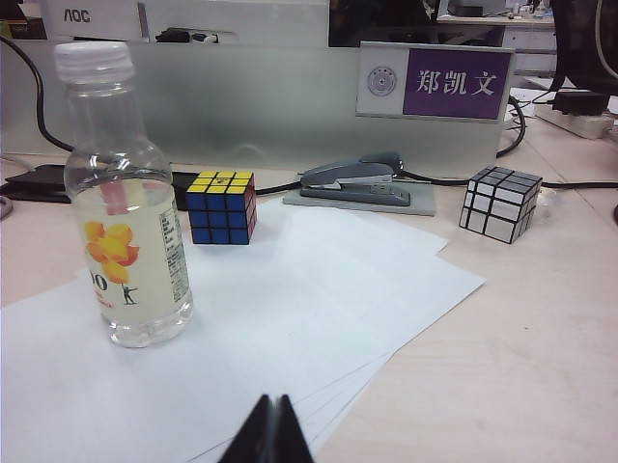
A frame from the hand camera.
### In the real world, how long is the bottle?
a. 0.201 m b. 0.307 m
a

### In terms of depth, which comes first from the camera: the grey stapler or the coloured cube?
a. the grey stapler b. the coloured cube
b

